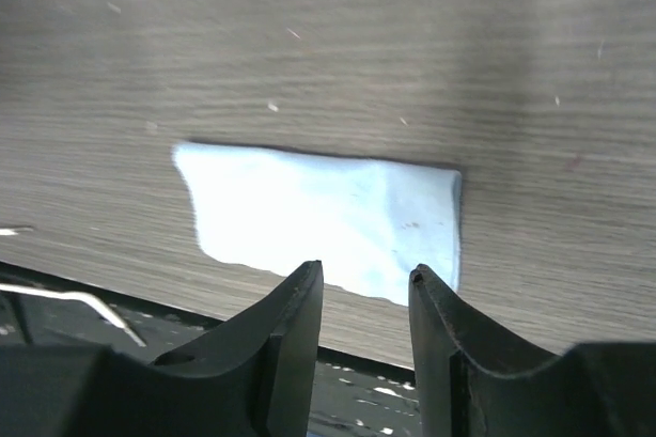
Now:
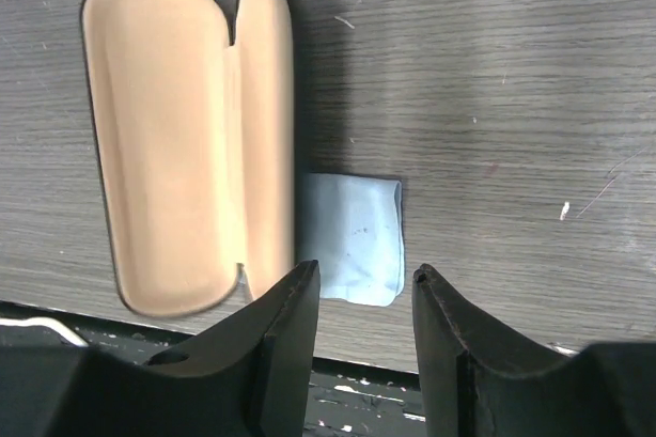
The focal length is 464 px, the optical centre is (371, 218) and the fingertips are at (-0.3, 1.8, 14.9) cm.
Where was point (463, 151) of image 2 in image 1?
[539, 138]
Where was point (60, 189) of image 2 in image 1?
[90, 164]
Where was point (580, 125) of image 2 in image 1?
out of view
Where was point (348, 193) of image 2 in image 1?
[396, 183]
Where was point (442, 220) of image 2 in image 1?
[508, 219]
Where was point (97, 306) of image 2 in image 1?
[131, 284]
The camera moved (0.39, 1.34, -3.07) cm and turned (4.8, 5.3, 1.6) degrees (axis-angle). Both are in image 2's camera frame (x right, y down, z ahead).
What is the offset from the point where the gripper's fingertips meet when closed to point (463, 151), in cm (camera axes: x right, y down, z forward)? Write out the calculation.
In image 1: (539, 138)
Lens distortion: small
With the camera's turn undone = (539, 138) rotated by (-4.8, -5.3, -1.6) degrees = (489, 175)
Shift in x = 489 - 463 = 26 px
Pixels from centre = 489 - 371 = 118 px
Depth = (focal length * move right - pixels from centre * move ahead) / shift = (464 * 0.39 - 118 * (-3.07)) / 26 = (180.96 - (-362.26)) / 26 = 543.22 / 26 = 20.9 cm
Right of the camera = (x - centre x) * depth / focal length = (463 - 371) * 20.9 / 464 = 4.1 cm
Down from the camera = (y - centre y) * depth / focal length = (151 - 218) * 20.9 / 464 = -3.0 cm
Offset = (right, down, depth) - fingertips = (4.1, -3.0, 20.9) - (-0.3, 1.8, 14.9) = (4.4, -4.8, 6.0) cm
Between the fingers? no
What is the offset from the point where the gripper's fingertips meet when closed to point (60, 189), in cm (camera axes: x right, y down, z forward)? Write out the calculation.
In image 1: (90, 164)
Lens distortion: small
With the camera's turn undone = (90, 164) rotated by (-4.8, -5.3, -1.6) degrees = (29, 210)
Shift in x = 29 - 60 = -31 px
Pixels from centre = 29 - 371 = -342 px
Depth = (focal length * move right - pixels from centre * move ahead) / shift = (464 * 0.39 - (-342) * (-3.07)) / (-31) = (180.96 - 1049.94) / (-31) = -868.98 / (-31) = 28.0 cm
Right of the camera: about -19.0 cm
Down from the camera: about -1.8 cm
Offset = (right, down, depth) - fingertips = (-19.0, -1.8, 28.0) - (-0.3, 1.8, 14.9) = (-18.7, -3.6, 13.1) cm
Between the fingers? no
